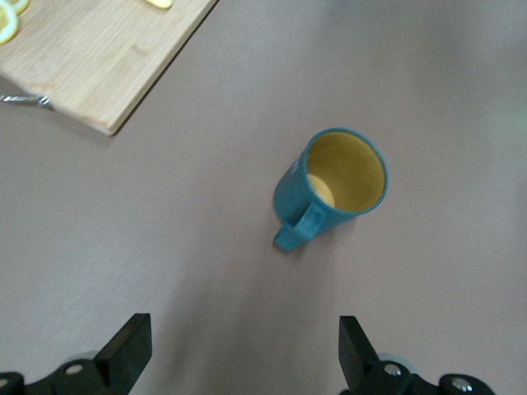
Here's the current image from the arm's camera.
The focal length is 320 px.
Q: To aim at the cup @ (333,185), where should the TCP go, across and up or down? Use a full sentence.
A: To center the cup @ (333,185) on the tool axis, the gripper moves 8.4 cm to the right and 6.3 cm up.
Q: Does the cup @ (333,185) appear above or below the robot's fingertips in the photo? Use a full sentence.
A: The cup @ (333,185) appears above the robot's fingertips in the photo.
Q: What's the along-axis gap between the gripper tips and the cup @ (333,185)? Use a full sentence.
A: Along where the gripper points, the separation between its tips and the cup @ (333,185) is 19.3 cm.
